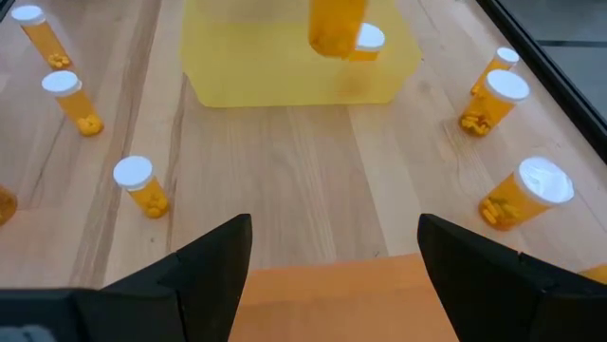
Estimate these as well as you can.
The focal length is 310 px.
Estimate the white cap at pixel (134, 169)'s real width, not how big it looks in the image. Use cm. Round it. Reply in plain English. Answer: The white cap at pixel (134, 169) is approximately 3 cm in width.
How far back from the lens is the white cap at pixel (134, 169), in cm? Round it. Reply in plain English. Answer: From the lens, the white cap at pixel (134, 169) is about 22 cm away.
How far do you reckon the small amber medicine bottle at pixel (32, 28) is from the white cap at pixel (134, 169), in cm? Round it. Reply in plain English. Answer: The small amber medicine bottle at pixel (32, 28) and the white cap at pixel (134, 169) are 22 cm apart.
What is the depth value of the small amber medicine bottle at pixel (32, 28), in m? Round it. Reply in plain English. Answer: The small amber medicine bottle at pixel (32, 28) is at a depth of 0.31 m.
